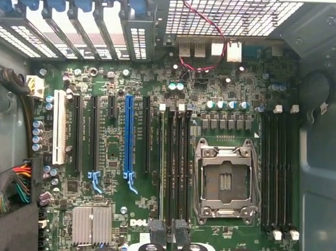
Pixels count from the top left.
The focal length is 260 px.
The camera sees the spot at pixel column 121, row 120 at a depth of 12.1 inches.
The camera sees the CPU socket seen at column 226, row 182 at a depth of 12.1 inches.
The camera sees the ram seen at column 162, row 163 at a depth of 11.9 inches.
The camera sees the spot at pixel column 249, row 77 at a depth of 12.6 inches.
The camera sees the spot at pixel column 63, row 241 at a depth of 11.5 inches.
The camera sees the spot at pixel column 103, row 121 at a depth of 12.0 inches.
